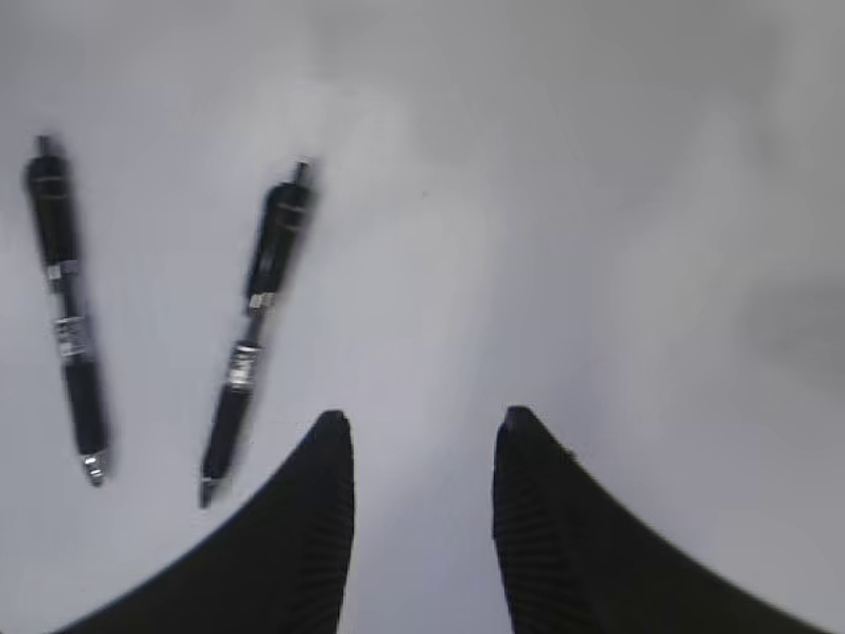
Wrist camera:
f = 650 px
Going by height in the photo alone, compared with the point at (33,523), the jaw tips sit higher.
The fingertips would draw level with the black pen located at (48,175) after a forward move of 16.6 cm.
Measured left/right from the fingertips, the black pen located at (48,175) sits 14.8 cm to the left.
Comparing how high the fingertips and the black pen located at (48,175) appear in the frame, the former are lower.
